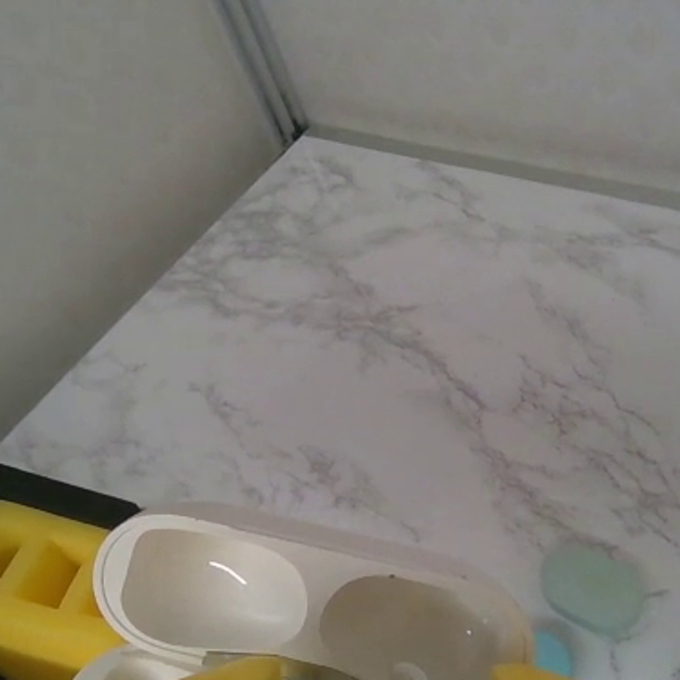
### Where, right or left, would the lid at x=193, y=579 be in a left-right mirrored copy of the picture?
A) left
B) right
B) right

### If you were aiming the camera, would you swing it left or right to put the lid dead centre?
A) right
B) left
B) left

